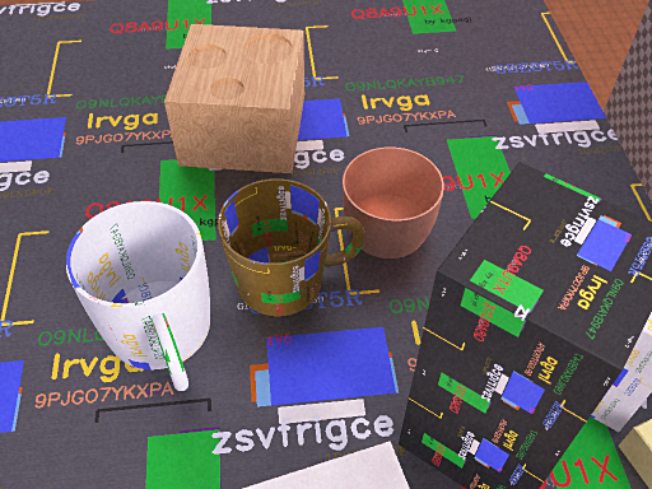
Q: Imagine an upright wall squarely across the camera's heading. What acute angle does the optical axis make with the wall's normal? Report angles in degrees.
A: 52 deg
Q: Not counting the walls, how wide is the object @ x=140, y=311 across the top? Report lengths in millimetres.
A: 86 mm
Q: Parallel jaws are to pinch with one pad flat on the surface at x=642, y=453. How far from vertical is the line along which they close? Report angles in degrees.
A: 90 deg
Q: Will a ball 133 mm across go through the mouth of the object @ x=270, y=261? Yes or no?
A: no
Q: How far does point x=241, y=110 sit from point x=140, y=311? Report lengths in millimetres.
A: 221 mm
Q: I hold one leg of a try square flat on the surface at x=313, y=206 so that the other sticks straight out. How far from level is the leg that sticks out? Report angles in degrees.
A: 4 deg
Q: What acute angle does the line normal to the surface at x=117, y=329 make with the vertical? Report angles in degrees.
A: 88 deg
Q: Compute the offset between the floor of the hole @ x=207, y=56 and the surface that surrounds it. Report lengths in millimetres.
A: 4 mm
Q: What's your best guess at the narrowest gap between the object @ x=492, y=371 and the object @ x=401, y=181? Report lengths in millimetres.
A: 93 mm
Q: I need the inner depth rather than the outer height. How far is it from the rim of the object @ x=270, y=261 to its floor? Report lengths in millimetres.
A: 74 mm
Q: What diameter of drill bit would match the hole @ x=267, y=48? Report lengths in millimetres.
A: 46 mm
